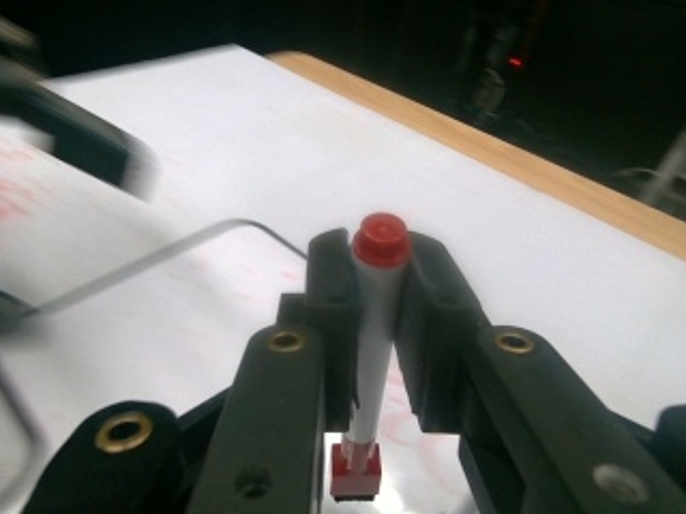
Jaw opening for the red cap located at (380, 240)? (Unit: inches)
Answer:
0.4 in
Estimate the camera's range to the red cap located at (380, 240).
[a] 6.7 in
[b] 3.5 in
Answer:
b
